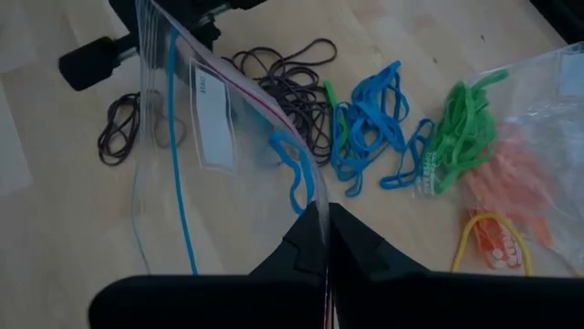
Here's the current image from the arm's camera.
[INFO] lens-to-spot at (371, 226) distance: 28.7 cm
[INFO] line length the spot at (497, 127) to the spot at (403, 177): 9.5 cm
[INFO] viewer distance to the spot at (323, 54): 33.9 cm
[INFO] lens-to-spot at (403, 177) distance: 30.0 cm
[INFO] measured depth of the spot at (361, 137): 30.0 cm
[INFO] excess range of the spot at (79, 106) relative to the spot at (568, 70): 6.5 cm
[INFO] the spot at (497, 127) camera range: 27.1 cm
